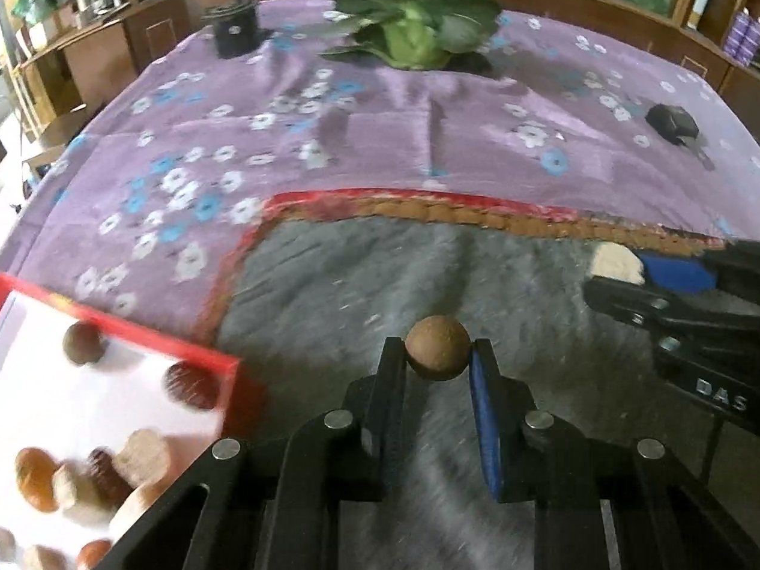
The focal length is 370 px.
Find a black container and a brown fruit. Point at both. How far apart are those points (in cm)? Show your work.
Black container: at (235, 21), depth ≈ 31.0 cm
Brown fruit: at (438, 343), depth ≈ 11.0 cm
Gap in the image plane ≈ 37.9 cm
Depth gap = 31.0 - 11.0 = 20.0 cm
Total distance = sqrt(gap in the image plane^2 + depth gap^2) = sqrt(37.9^2 + 20.0^2) = 42.9 cm
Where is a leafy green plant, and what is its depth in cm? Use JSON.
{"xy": [421, 12], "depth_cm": 27.2}
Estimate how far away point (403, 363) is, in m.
0.107
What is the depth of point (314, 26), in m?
0.396
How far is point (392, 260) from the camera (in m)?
0.187
